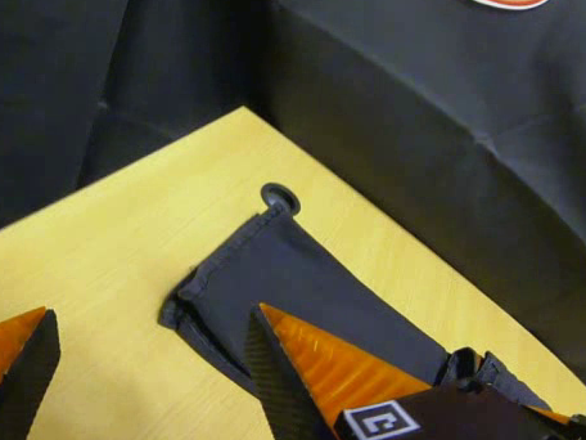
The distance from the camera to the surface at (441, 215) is 56.8cm.
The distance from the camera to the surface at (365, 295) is 44.0cm.
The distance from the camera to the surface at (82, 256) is 28.5cm.
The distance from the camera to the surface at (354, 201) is 57.6cm.
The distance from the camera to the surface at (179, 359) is 28.0cm.
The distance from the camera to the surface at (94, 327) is 25.6cm.
